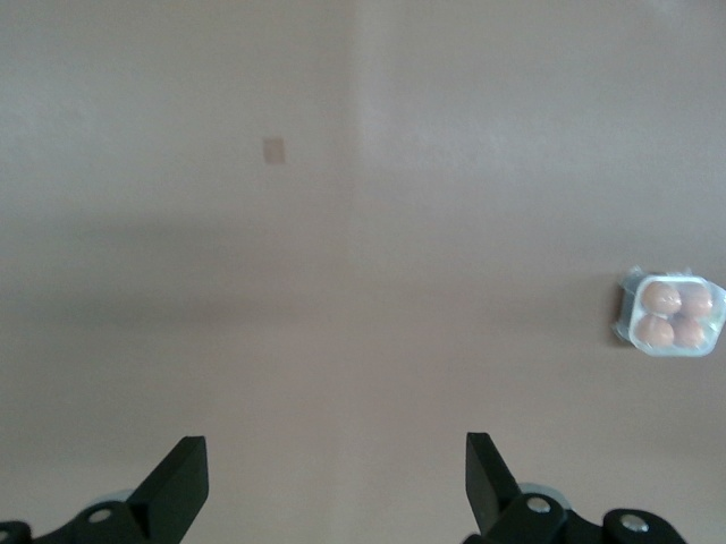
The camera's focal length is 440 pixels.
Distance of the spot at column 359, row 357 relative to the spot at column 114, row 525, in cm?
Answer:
49.1cm.
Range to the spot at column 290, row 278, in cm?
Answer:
55.2cm.
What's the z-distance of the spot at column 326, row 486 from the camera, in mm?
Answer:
625mm.
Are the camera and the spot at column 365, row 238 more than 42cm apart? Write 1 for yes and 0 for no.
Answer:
1
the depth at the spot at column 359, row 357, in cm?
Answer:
58.6cm.
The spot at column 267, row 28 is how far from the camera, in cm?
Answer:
48.6cm.
